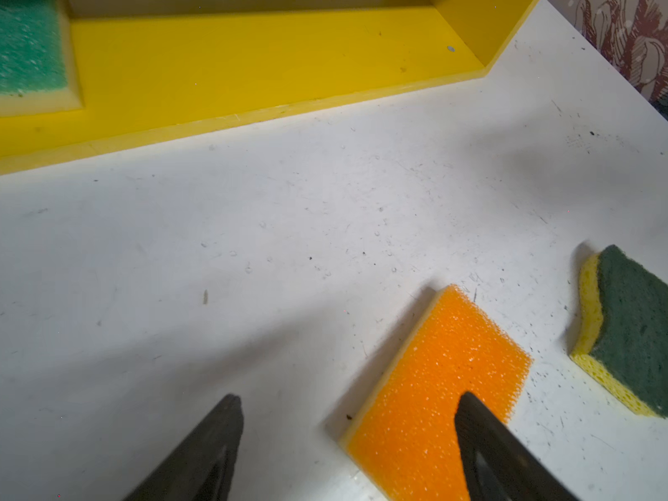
the orange-topped sponge seen at (433, 380) z-depth - 0.16 metres
depth order the point at (430, 27) vs the point at (251, 486) - farther - the point at (430, 27)
the point at (557, 310) distance from lens - 0.22 metres
3D distance between the point at (256, 484) and the orange-topped sponge seen at (433, 380) - 0.10 metres
3D distance between the point at (251, 486) and the point at (112, 452) - 0.07 metres
the point at (256, 484) depth estimate - 0.14 metres
camera-nearest of the point at (41, 420) and the point at (132, 42) - the point at (41, 420)
the point at (112, 452) z-depth - 0.14 metres
